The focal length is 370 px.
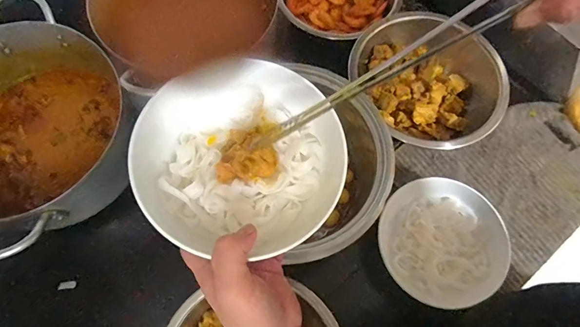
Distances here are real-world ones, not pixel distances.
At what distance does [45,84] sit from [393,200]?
0.572 m

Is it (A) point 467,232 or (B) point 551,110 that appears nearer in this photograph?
(A) point 467,232

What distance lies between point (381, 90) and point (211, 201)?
42.0 centimetres

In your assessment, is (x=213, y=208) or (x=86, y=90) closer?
(x=213, y=208)

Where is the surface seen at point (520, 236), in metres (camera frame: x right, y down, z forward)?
(0.352, 0.112, 0.562)

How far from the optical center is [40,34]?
1.754ft

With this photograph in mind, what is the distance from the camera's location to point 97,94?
582mm

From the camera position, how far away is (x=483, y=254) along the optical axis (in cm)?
50.9

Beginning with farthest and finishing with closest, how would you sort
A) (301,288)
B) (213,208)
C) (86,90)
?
(86,90) → (301,288) → (213,208)

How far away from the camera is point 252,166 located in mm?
309

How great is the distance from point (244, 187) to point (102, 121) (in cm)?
37.3

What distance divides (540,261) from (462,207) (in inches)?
5.93

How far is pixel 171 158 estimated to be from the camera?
1.085 feet

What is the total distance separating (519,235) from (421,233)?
16.8 cm

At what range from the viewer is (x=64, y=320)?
55.5 centimetres

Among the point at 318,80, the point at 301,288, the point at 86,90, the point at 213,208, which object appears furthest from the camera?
the point at 86,90

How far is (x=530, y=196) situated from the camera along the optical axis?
1.923 feet

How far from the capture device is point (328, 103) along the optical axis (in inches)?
10.71

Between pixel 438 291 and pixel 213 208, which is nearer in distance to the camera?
pixel 213 208

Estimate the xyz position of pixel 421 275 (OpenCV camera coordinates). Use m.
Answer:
(0.182, 0.155, 0.509)

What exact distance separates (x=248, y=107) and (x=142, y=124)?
0.302ft

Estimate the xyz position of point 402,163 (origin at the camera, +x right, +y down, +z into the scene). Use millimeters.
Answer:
(184, 0, 601)

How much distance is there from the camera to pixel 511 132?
2.038ft
